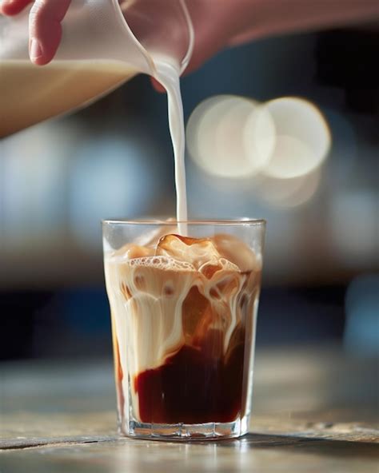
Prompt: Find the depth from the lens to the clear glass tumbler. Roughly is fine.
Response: approx. 694 millimetres

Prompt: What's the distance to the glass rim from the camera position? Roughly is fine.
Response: approx. 697 millimetres

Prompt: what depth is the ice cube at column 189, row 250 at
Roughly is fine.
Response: approx. 695 millimetres

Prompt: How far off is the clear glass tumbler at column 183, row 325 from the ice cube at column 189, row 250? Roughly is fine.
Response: approx. 38 millimetres

